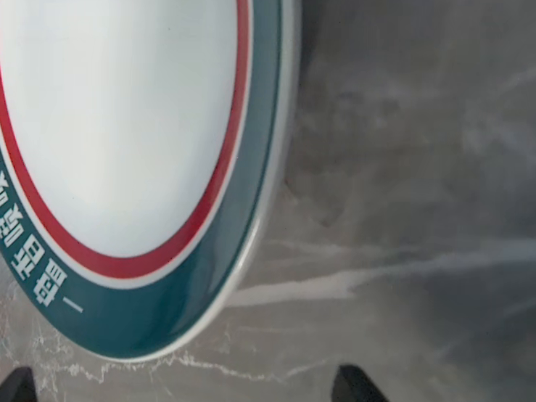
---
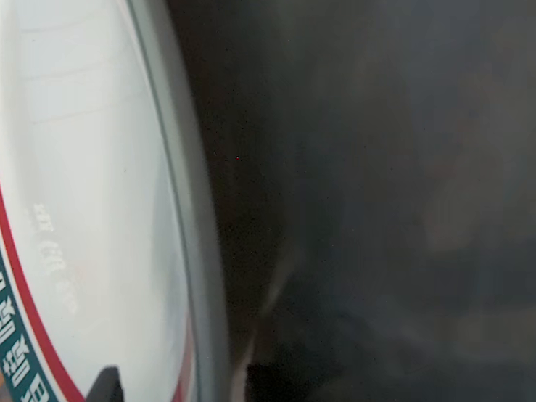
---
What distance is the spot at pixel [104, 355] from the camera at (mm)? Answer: 154
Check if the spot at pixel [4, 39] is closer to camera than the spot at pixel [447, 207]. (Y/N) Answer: N.
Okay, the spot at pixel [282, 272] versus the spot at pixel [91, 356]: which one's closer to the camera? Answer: spot at pixel [282, 272]
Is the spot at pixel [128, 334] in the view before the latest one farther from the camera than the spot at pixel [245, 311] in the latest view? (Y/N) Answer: Y.
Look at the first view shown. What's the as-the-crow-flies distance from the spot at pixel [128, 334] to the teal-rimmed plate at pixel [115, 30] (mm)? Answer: 93
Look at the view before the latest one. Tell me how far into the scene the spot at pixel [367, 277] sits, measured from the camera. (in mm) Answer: 121
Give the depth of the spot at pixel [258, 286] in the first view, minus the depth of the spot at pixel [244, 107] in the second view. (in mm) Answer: 55
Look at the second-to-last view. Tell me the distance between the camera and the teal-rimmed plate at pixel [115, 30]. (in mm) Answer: 157
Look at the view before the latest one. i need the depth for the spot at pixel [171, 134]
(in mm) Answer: 149
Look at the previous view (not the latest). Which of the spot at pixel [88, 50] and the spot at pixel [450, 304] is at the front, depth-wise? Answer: spot at pixel [450, 304]
